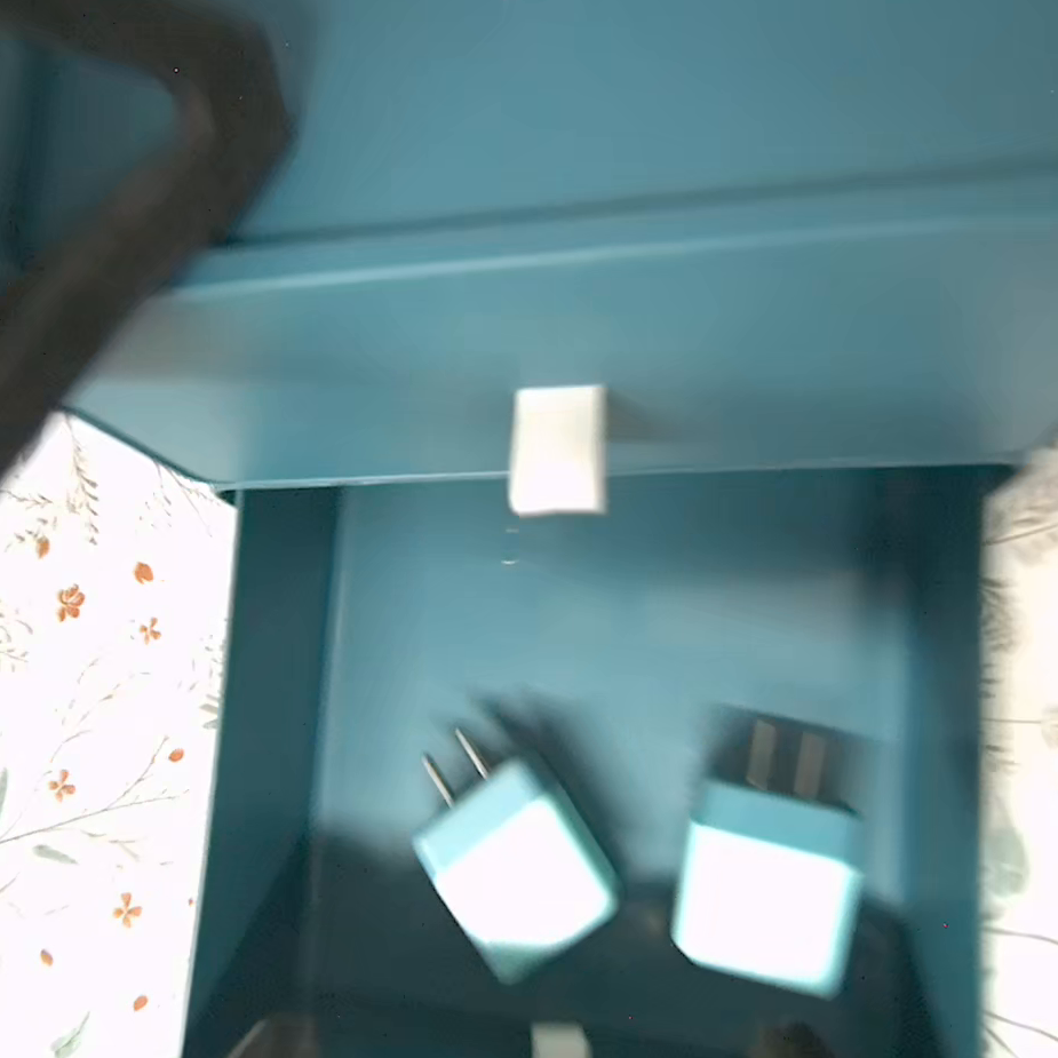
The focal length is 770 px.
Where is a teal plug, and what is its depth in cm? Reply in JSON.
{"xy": [517, 866], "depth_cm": 20.9}
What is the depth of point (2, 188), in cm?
10.9
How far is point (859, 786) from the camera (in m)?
0.22
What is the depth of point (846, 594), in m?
0.23
